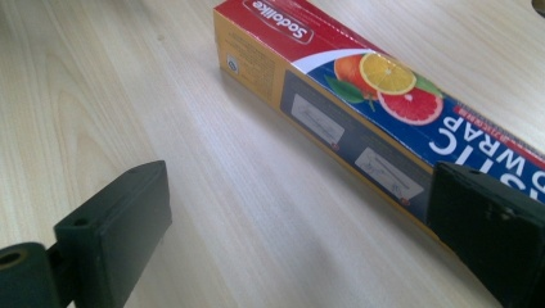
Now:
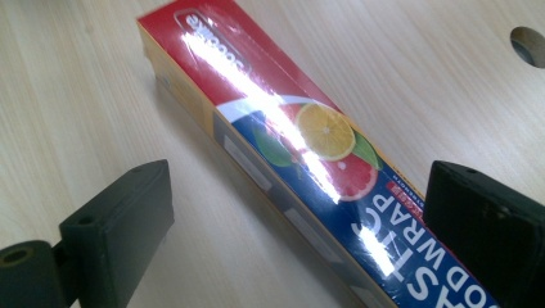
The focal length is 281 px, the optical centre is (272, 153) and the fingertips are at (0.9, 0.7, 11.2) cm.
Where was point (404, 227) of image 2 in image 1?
[479, 142]
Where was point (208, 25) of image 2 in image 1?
[271, 6]
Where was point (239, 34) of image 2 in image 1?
[298, 8]
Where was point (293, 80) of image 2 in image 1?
[351, 38]
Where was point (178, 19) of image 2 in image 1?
[245, 4]
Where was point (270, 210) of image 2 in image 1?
[341, 167]
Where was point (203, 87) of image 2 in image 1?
[277, 51]
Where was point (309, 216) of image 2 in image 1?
[386, 144]
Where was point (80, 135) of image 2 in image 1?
[164, 118]
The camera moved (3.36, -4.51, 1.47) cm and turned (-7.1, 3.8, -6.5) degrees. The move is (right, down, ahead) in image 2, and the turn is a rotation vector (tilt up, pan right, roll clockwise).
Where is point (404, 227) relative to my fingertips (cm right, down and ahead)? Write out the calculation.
Match in image 1: (479, 142)
Lens distortion: small
Without the rotation = (479, 142) rotated by (7.1, -3.8, 6.5) degrees = (455, 130)
Shift in y = 130 - 227 = -97 px
Pixels from centre = 130 - 153 = -23 px
Depth = (focal length * move down - pixels from centre * move ahead) / shift = (281 * (-4.51) - (-23) * 1.47) / (-97) = (-1267.31 - (-33.81)) / (-97) = -1233.5 / (-97) = 12.7 cm
Right of the camera = (x - centre x) * depth / focal length = (404 - 272) * 12.7 / 281 = 6.0 cm
Down from the camera = (y - centre y) * depth / focal length = (227 - 153) * 12.7 / 281 = 3.3 cm
Offset = (right, down, depth) - fingertips = (6.0, 3.3, 12.7) - (0.9, 0.7, 11.2) = (5.1, 2.6, 1.5) cm
Between the fingers? no
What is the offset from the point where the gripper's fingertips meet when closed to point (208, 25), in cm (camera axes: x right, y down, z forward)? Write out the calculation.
Match in image 1: (271, 6)
Lens distortion: small
Without the rotation = (271, 6) rotated by (7.1, -3.8, 6.5) degrees = (272, -42)
Shift in y = -42 - 25 = -67 px
Pixels from centre = -42 - 153 = -195 px
Depth = (focal length * move down - pixels from centre * move ahead) / shift = (281 * (-4.51) - (-195) * 1.47) / (-67) = (-1267.31 - (-286.65)) / (-67) = -980.66 / (-67) = 14.6 cm
Right of the camera = (x - centre x) * depth / focal length = (208 - 272) * 14.6 / 281 = -3.3 cm
Down from the camera = (y - centre y) * depth / focal length = (25 - 153) * 14.6 / 281 = -6.7 cm
Offset = (right, down, depth) - fingertips = (-3.3, -6.7, 14.6) - (0.9, 0.7, 11.2) = (-4.2, -7.4, 3.4) cm
Between the fingers? no
